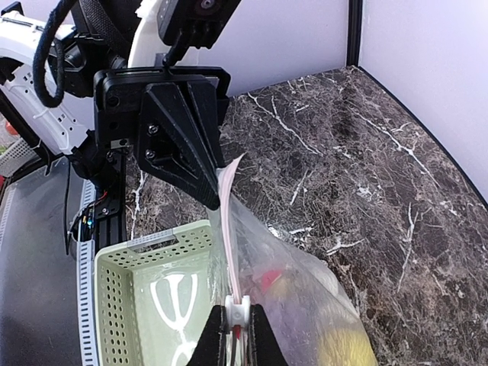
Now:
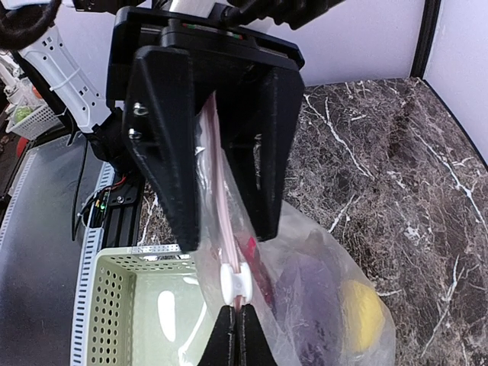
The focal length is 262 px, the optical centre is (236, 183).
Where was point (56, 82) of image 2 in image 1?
[38, 111]
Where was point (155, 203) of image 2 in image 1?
[137, 208]
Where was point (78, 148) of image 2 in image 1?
[56, 176]
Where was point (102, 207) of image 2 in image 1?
[89, 222]
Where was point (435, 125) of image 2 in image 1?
[372, 102]
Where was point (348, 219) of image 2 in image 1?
[306, 190]
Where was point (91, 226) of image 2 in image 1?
[81, 240]
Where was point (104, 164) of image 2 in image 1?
[84, 185]
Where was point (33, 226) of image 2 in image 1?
[25, 253]
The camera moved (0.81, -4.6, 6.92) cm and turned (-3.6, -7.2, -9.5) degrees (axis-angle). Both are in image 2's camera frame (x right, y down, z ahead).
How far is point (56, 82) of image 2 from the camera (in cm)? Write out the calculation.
Same point in image 1: (38, 111)
Lens distortion: too large to triangulate
Depth by eye: about 32.0 cm
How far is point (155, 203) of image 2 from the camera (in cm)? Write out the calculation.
Same point in image 1: (137, 208)
Lens distortion: too large to triangulate
Depth by eye: about 46.8 cm
